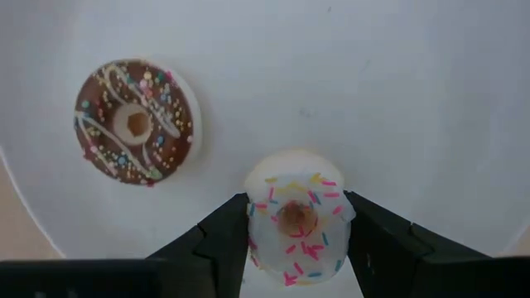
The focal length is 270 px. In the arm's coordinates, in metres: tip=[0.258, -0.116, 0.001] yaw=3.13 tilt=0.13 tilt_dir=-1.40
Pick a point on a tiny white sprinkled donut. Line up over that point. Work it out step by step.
Tiny white sprinkled donut: at (296, 217)
Spot straight below the gripper: (291, 198)
Gap right in the image ≈ 0.000 m
Gap up in the image ≈ 0.001 m
Image right, in the arm's axes = (cos(yaw), sin(yaw)) = (cos(3.13), sin(3.13)) = (-1.000, 0.012)
Image up, in the arm's axes = (-sin(yaw), cos(yaw)) = (-0.012, -1.000)
Move = gap right × image right + gap up × image up = 0.000 × (-1.000, 0.012) + 0.001 × (-0.012, -1.000) = (0.000, -0.001) m
New position = tip + move = (0.258, -0.116) + (0.000, -0.001) = (0.258, -0.117) m
Length of the move = √(0.000² + (-0.001)²) = 0.001 m
Lined up already (within 0.02 m)? 0.001 < 0.02, so yes
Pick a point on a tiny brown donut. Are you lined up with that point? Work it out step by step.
Tiny brown donut: at (137, 121)
Spot straight below the gripper: (291, 198)
Gap right in the image ≈ -0.058 m
Gap up in the image ≈ 0.032 m
Image right, in the arm's axes = (cos(yaw), sin(yaw)) = (cos(3.13), sin(3.13)) = (-1.000, 0.012)
Image up, in the arm's axes = (-sin(yaw), cos(yaw)) = (-0.012, -1.000)
Move = gap right × image right + gap up × image up = -0.058 × (-1.000, 0.012) + 0.032 × (-0.012, -1.000) = (0.058, -0.033) m
New position = tip + move = (0.258, -0.116) + (0.058, -0.033) = (0.316, -0.149) m
Length of the move = √(0.058² + (-0.033)²) = 0.067 m
Lined up (within 0.02 m)? 0.067 ≥ 0.02, so no
